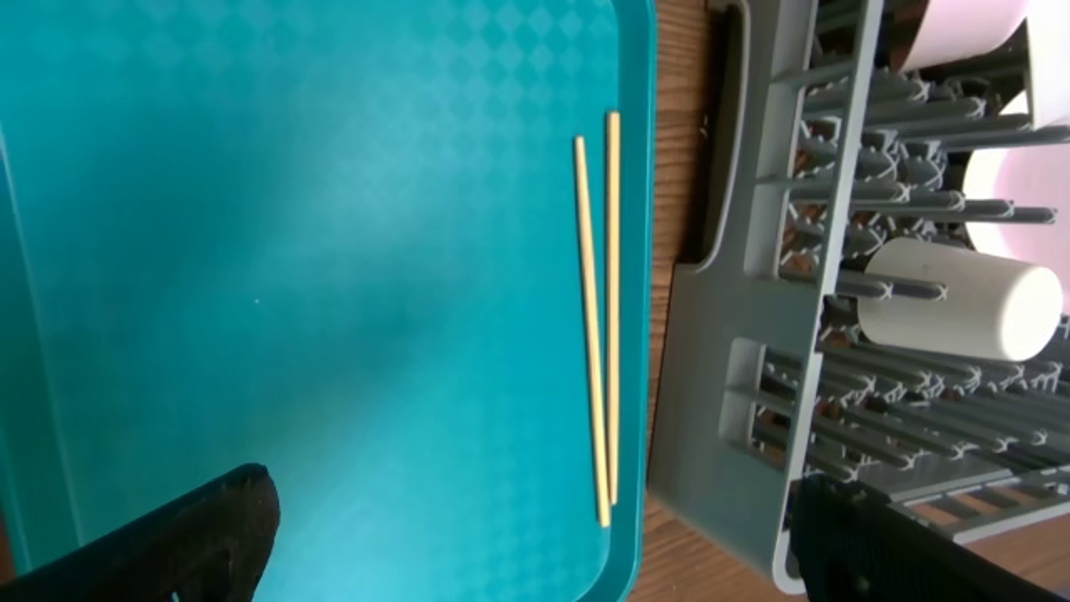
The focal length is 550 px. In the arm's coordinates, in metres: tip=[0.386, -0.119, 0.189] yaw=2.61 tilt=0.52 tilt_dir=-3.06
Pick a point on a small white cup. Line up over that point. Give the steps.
Small white cup: at (962, 301)
Spot straight below the gripper: (370, 309)
Gap right in the picture ≈ 0.321 m
Gap up in the picture ≈ -0.001 m
Picture right, in the arm's axes = (cos(yaw), sin(yaw)) = (cos(2.61), sin(2.61)) = (-0.862, 0.507)
Picture up, in the arm's axes = (-sin(yaw), cos(yaw)) = (-0.507, -0.862)
Move = gap right × picture right + gap up × picture up = 0.321 × (-0.862, 0.507) + (-0.001) × (-0.507, -0.862) = (-0.276, 0.164) m
Goal = tip + move = (0.386, -0.119) + (-0.276, 0.164) = (0.110, 0.045) m
Length of the move = √((-0.276)² + 0.164²) = 0.321 m
Already lined up (within 0.02 m)? 0.321 ≥ 0.02, so no
